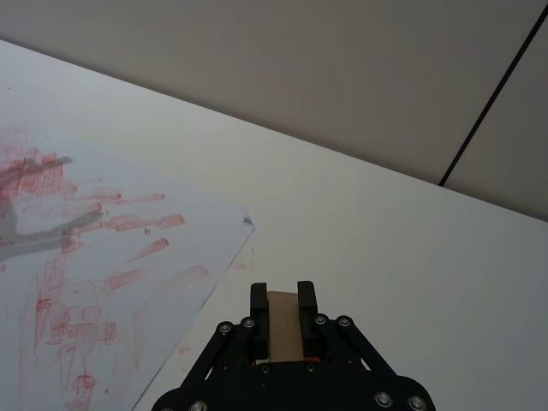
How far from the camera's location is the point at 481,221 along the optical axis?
32.2cm

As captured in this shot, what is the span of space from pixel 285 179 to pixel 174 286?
152 millimetres

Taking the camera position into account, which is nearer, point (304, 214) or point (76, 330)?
point (76, 330)

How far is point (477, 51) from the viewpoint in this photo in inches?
10.48

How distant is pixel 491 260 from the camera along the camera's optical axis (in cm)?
29.4

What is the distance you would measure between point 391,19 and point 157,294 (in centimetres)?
28.8

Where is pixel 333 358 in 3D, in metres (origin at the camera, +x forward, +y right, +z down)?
(0.126, 0.023, 0.057)

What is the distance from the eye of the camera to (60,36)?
449mm

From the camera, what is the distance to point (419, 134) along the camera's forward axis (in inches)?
13.12

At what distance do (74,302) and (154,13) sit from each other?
1.021ft

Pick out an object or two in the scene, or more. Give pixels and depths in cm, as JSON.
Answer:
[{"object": "stamp", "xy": [284, 324], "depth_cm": 15.4}]

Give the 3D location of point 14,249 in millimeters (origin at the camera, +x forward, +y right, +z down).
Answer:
(262, -202, 34)

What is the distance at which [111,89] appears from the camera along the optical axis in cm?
42.5

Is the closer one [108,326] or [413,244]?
[108,326]

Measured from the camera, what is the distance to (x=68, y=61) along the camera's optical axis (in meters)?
0.47

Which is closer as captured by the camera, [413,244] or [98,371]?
[98,371]

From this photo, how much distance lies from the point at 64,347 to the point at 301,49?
1.030 ft

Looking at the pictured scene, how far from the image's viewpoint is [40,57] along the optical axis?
0.46m
